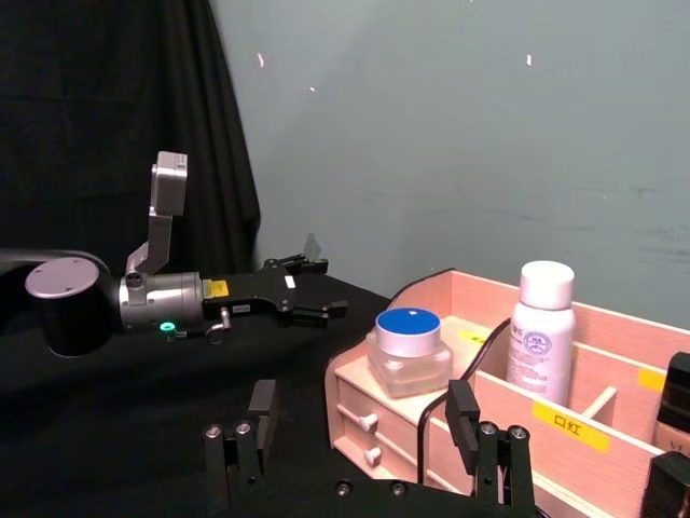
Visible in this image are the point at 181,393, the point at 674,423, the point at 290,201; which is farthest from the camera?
the point at 290,201

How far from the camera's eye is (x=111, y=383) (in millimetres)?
537

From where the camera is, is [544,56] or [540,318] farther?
[544,56]

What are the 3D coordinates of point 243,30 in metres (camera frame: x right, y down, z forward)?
(-0.221, -0.510, 0.940)

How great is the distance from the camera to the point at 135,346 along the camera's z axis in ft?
2.07

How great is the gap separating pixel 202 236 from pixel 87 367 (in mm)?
523

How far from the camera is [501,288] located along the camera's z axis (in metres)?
0.43

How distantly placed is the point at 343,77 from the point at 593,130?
0.43 metres

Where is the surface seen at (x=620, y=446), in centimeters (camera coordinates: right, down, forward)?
(17.1, 11.5, 25.8)

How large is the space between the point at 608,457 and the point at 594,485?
2.7cm

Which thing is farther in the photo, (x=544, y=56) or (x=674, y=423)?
(x=544, y=56)

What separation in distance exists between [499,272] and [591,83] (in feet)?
0.81

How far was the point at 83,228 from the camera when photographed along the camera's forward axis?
85.9 cm

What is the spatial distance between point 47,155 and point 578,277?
0.92 meters

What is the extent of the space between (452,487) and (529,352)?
4.38 inches

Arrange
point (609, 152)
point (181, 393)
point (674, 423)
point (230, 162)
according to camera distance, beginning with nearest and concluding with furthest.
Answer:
point (674, 423) < point (609, 152) < point (181, 393) < point (230, 162)

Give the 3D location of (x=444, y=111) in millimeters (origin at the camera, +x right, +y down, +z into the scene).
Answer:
(143, -206, 589)

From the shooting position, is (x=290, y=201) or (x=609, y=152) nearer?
(x=609, y=152)

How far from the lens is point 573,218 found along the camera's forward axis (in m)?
0.49

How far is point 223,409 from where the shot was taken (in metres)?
0.48

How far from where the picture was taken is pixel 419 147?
63.8 cm

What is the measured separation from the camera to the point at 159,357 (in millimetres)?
595

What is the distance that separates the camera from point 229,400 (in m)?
0.49
